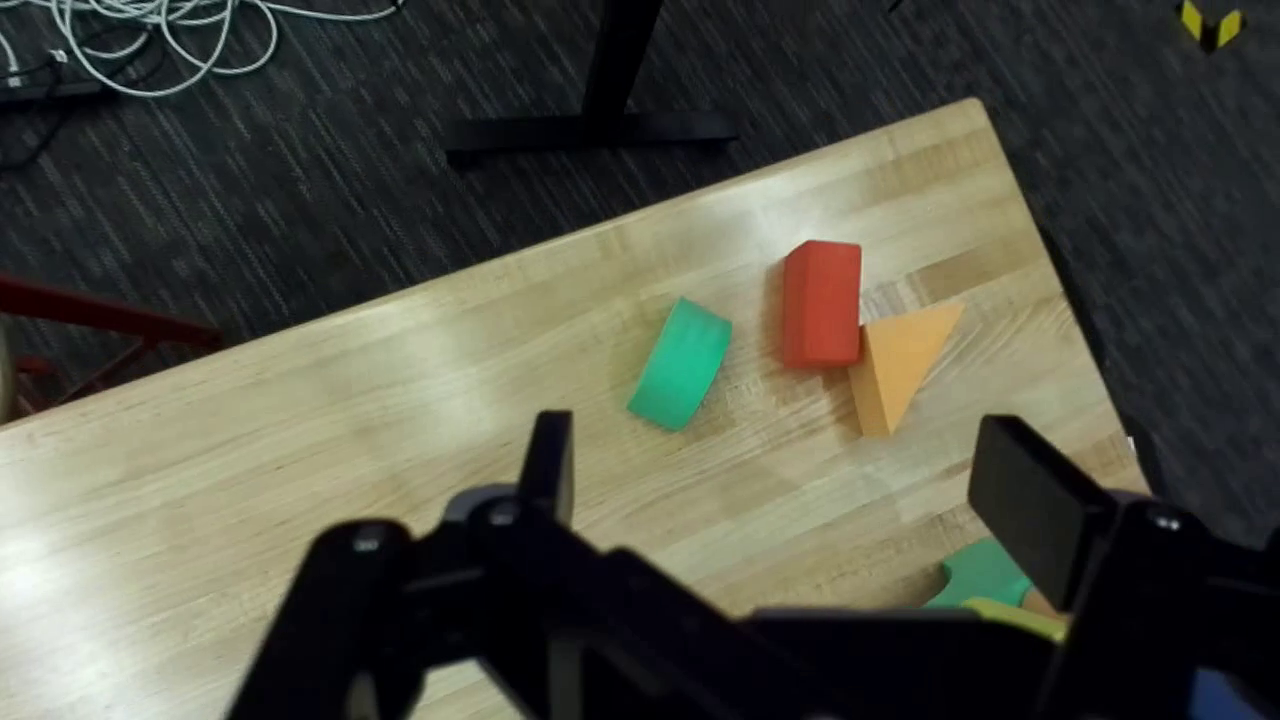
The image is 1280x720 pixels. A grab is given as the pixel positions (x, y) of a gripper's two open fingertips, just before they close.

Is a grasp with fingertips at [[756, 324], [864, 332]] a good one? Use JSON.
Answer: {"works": false, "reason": "blocked"}

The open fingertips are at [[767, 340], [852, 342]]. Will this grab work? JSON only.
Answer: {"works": false, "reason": "blocked"}

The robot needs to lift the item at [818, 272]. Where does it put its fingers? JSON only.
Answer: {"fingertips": [[755, 302], [868, 294]]}

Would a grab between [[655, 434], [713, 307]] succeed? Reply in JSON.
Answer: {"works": true}

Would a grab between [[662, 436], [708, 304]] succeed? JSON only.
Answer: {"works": true}

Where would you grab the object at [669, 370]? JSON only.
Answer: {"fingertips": [[633, 343], [717, 384]]}

